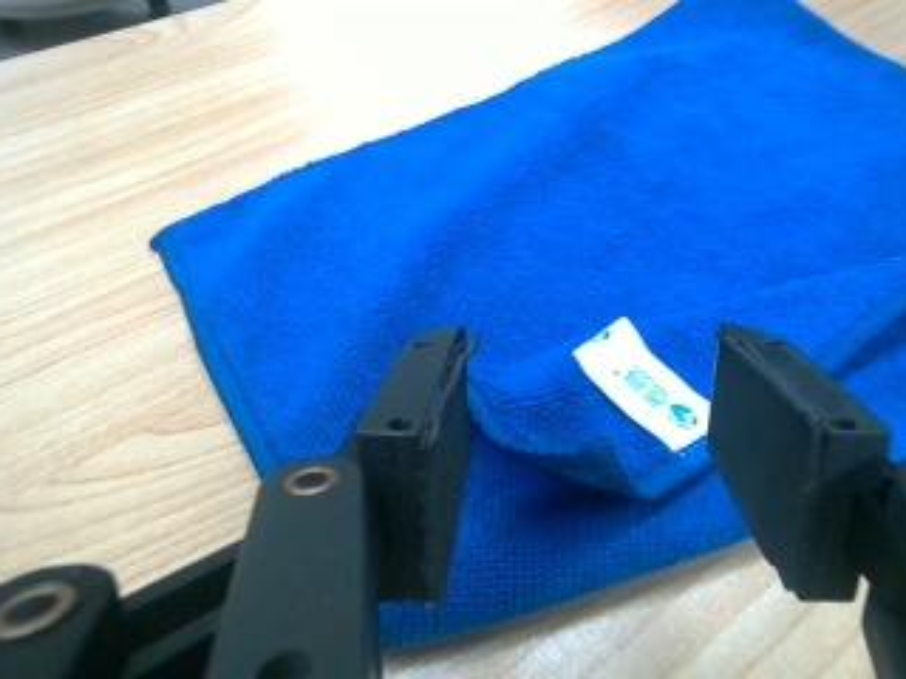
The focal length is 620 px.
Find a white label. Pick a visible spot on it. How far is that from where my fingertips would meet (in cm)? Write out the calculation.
Where the fingertips would meet: at (583, 374), depth ≈ 11.2 cm
White label: at (629, 374), depth ≈ 16.9 cm
Ahead = object depth − fingertip depth = 16.9 − 11.2 = 5.7 cm
Right of the fingertips ≈ 1.8 cm
Down from the fingertips ≈ 0.3 cm
Total distance = √(ahead² + right² + down²) = √(5.7² + 1.8² + 0.3²) = 6.0 cm
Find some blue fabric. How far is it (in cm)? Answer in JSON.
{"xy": [731, 176], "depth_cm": 22.1}
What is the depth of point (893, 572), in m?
0.065
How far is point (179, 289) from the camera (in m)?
0.189
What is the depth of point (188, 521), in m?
0.144
